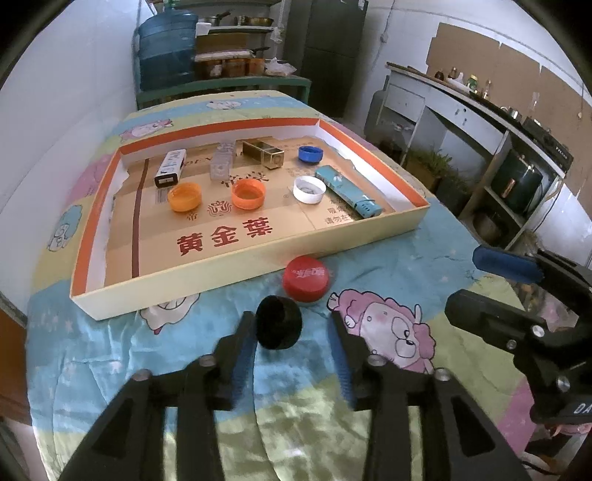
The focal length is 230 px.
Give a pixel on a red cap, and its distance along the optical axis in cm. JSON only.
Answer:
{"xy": [306, 278], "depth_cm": 14.3}

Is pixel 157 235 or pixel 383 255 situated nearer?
pixel 157 235

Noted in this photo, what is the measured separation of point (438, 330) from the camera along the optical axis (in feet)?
0.47

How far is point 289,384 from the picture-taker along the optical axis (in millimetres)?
113

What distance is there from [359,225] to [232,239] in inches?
3.75

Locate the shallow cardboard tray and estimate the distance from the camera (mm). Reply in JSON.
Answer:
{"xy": [259, 255], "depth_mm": 135}

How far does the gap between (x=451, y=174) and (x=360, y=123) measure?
4.474ft

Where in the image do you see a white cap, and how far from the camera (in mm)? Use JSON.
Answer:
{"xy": [308, 189], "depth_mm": 213}

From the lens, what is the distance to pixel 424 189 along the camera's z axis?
0.919ft

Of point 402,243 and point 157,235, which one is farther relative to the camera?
point 402,243

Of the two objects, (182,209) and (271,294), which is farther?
(182,209)

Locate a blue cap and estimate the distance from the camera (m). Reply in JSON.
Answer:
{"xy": [310, 154], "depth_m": 0.244}

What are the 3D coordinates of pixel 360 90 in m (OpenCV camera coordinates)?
(0.698, -1.735, 1.788)

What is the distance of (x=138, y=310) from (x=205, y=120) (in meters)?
0.38

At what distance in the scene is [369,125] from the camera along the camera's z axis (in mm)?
1595

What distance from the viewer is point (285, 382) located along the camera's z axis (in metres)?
0.11

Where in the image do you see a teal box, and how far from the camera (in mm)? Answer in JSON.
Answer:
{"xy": [347, 191], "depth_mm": 214}

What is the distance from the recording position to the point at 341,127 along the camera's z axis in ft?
1.30

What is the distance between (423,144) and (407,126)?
0.18 m

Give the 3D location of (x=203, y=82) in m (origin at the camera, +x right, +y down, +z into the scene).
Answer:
(-0.380, -0.746, 0.687)

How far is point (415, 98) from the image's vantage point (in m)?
0.94

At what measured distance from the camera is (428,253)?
19.3 centimetres

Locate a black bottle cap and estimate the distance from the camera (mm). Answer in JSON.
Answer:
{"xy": [279, 328], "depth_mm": 122}
